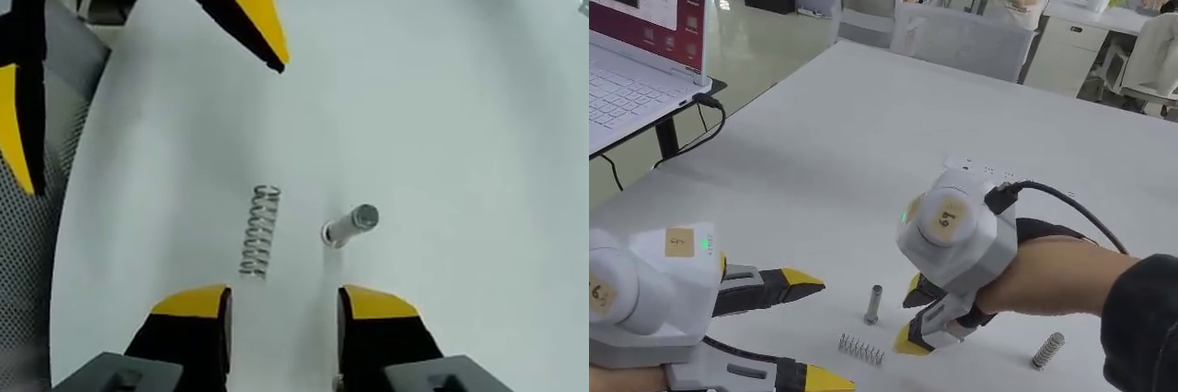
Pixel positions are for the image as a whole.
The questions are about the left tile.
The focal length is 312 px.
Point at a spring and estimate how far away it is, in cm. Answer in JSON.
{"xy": [262, 231], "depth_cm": 17.8}
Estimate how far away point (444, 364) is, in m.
0.049
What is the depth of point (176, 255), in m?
0.170
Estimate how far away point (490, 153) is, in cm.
20.7
